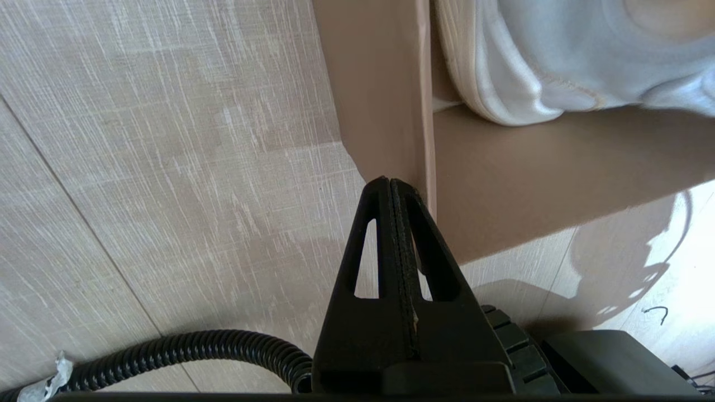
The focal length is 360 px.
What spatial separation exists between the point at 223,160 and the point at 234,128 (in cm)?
2.2

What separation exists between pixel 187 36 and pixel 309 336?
0.884ft

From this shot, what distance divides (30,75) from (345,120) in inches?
6.03

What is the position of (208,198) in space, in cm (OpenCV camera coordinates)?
(-9.7, -0.4, 23.4)

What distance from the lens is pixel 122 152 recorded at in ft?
0.66

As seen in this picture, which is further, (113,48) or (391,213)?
(113,48)

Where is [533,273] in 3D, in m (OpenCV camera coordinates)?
(0.196, 0.077, 0.402)

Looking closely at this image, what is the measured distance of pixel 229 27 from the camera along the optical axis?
184 mm

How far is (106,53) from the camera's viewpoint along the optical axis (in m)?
0.17

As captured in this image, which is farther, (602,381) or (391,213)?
(602,381)

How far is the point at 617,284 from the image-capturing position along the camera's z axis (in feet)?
1.56

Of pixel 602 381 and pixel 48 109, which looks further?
pixel 602 381

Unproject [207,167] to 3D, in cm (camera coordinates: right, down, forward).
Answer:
(-9.3, -2.4, 22.2)

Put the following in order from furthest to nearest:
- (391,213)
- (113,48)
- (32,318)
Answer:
(32,318) → (113,48) → (391,213)

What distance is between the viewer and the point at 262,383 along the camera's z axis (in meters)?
0.36

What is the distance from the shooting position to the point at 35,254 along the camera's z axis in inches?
8.48

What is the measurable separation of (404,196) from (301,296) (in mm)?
226

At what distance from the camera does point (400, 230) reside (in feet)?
0.32

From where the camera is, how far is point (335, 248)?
29.3 centimetres

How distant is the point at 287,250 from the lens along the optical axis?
280 millimetres

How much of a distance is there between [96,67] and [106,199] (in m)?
0.08

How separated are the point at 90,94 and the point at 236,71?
72mm

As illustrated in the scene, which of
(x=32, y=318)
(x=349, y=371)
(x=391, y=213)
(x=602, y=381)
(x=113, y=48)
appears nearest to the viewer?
(x=349, y=371)
